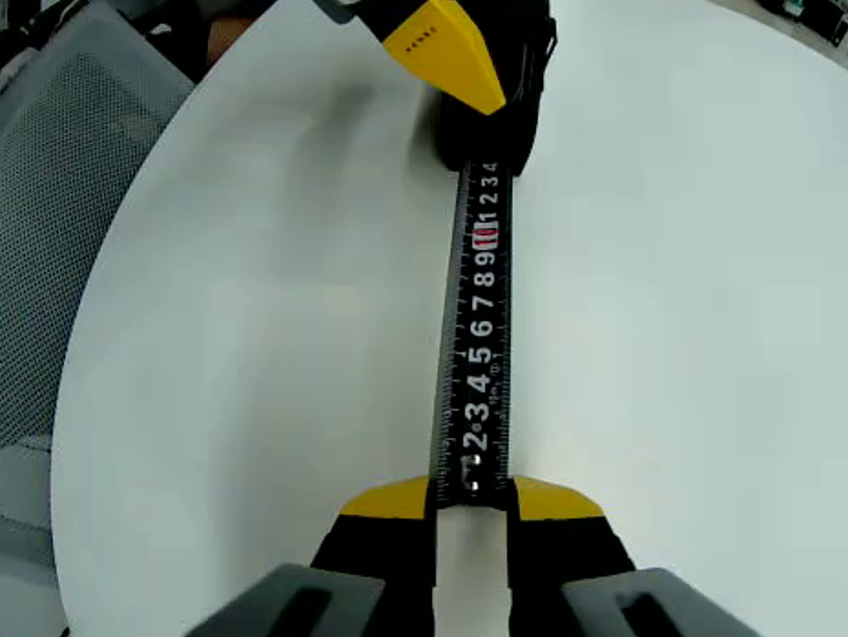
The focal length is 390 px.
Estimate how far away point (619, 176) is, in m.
0.186
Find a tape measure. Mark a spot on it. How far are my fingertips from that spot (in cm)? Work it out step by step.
Where the fingertips would meet: at (490, 471), depth: about 12.5 cm
Tape measure: at (467, 475), depth: about 11.3 cm
Ahead = object depth - fingertip depth = 11.3 - 12.5 = -1.2 cm
Right of the fingertips: about -0.8 cm
Down from the fingertips: about -0.5 cm
Straight-line distance = sqrt(ahead^2 + right^2 + down^2) = sqrt((-1.2)^2 + (-0.8)^2 + (-0.5)^2) = 1.5 cm
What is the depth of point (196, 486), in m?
0.121
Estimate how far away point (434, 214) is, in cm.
17.5
